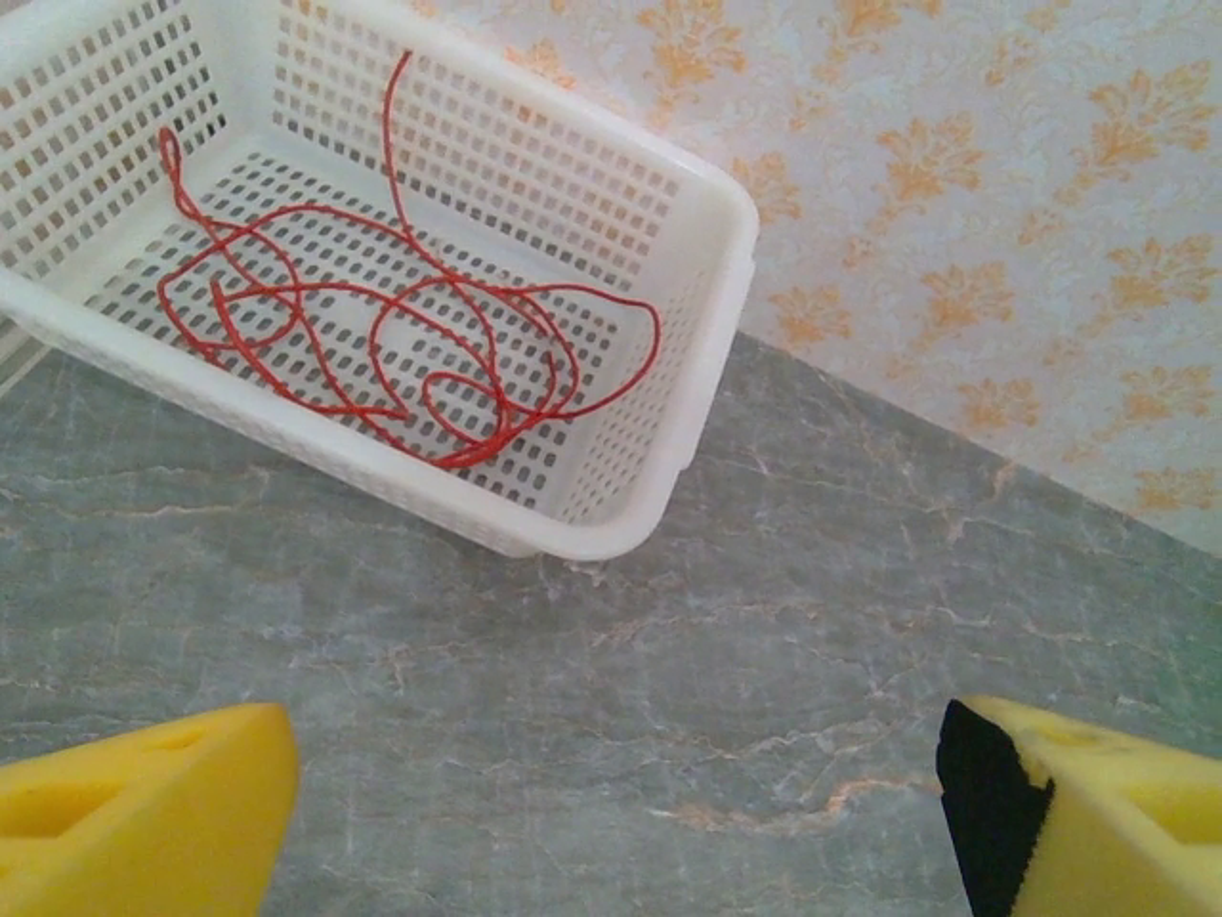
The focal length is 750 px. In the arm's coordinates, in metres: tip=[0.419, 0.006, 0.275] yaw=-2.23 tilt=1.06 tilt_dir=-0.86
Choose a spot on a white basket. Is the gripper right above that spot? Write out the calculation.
White basket: pixel (537, 186)
Spot straight below the gripper: (400, 874)
Offset right in the image: about 0.023 m
Offset up in the image: about 0.363 m
Image right, in the arm's axes = (cos(yaw), sin(yaw)) = (cos(-2.23), sin(-2.23)) = (-0.612, -0.790)
Image up, in the arm's axes = (-sin(yaw), cos(yaw)) = (0.790, -0.612)
Move = offset right * image right + offset up * image up = 0.023 * (-0.612, -0.790) + 0.363 * (0.790, -0.612) = (0.273, -0.240) m
New position = tip + move = (0.419, 0.006) + (0.273, -0.240) = (0.692, -0.234) m
Distance to move = sqrt(0.273^2 + (-0.240)^2) = 0.363 m
Lined up (within 0.02 m)? 0.363 >= 0.02, so no
